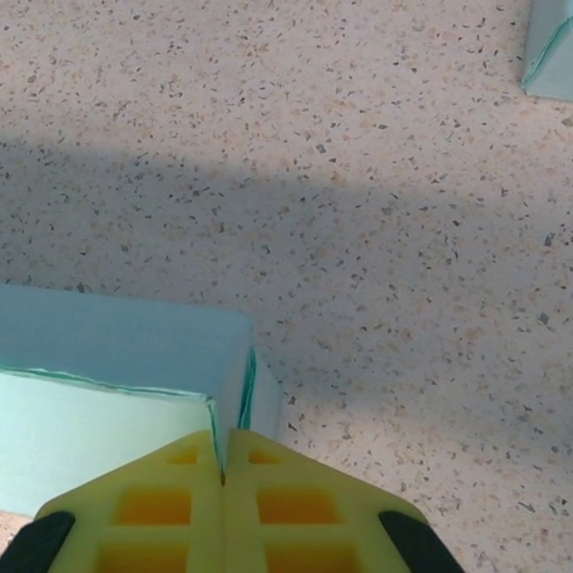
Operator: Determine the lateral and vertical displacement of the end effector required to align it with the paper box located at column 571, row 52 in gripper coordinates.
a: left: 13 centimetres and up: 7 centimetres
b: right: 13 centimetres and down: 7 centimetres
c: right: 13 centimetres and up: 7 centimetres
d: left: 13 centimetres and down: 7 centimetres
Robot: c
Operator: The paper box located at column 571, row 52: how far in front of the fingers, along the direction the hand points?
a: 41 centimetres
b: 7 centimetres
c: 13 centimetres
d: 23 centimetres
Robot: c
